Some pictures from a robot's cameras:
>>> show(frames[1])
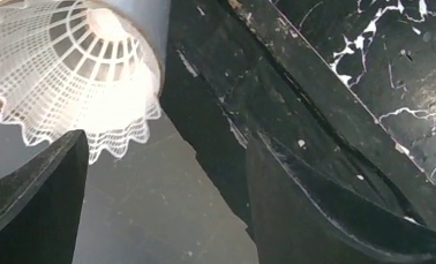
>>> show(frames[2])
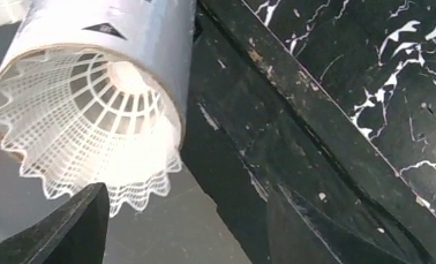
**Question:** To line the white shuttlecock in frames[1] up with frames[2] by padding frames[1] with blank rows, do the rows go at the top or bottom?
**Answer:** top

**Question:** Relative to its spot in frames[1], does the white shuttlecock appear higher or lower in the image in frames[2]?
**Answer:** lower

